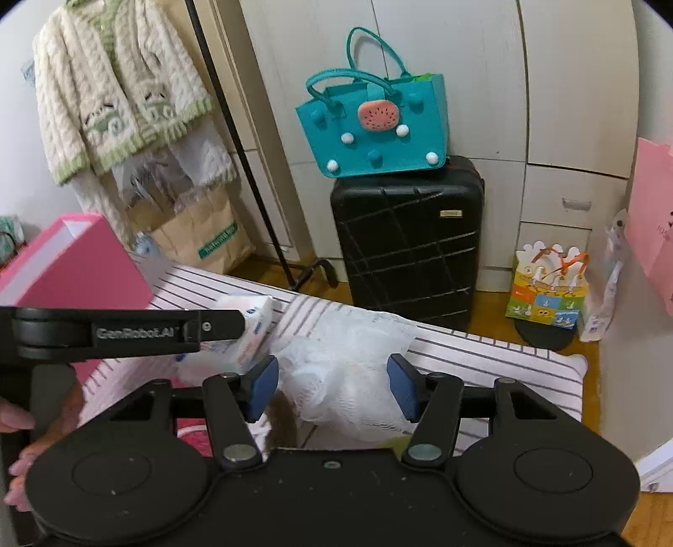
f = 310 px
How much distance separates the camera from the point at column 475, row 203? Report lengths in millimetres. 592
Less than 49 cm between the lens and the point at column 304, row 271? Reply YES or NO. NO
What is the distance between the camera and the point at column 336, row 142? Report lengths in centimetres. 64
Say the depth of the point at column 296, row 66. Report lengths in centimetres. 67
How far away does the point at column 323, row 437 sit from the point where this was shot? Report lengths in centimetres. 16
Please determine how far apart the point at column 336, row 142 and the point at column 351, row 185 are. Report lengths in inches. 4
